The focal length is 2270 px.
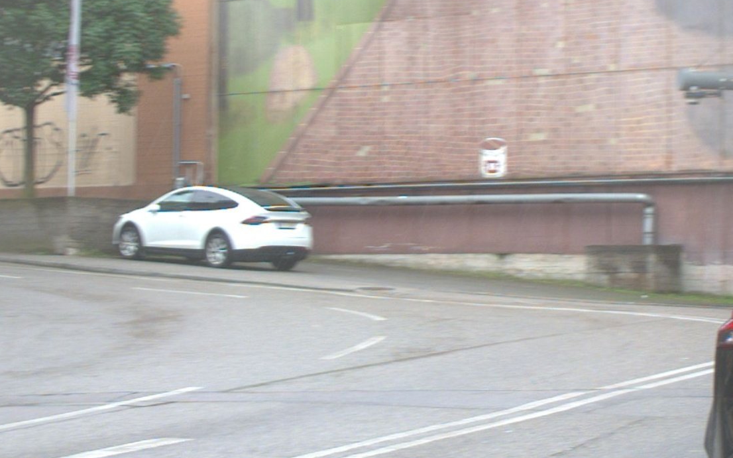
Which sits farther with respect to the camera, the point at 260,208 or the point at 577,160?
the point at 577,160

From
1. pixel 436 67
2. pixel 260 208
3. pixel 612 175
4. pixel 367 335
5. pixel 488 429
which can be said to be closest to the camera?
pixel 488 429

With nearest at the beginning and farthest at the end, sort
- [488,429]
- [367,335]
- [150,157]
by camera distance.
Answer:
[488,429], [367,335], [150,157]

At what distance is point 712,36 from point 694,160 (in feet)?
8.65

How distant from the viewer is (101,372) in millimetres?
19570

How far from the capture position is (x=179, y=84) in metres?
57.1

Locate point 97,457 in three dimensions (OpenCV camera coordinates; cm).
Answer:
(-159, 134, 1338)

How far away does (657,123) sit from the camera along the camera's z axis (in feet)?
162

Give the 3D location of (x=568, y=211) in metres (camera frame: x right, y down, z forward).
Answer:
(4.47, -0.39, 50.24)

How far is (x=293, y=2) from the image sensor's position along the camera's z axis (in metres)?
55.3

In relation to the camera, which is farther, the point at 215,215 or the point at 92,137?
the point at 92,137

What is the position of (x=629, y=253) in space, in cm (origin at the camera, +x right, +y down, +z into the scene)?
(553, 52, 4796)

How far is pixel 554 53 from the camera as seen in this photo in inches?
2001

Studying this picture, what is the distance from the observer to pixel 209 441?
14.5m

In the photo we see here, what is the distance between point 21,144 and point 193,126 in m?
5.94

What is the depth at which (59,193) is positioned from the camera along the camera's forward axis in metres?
50.7

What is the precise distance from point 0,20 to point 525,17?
1176cm

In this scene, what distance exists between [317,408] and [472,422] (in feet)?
4.97

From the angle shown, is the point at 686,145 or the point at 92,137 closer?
the point at 686,145

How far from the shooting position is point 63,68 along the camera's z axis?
5106 centimetres

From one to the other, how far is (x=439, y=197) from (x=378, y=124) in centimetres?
266

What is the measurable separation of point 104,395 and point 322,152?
122ft

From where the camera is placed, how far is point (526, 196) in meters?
50.9
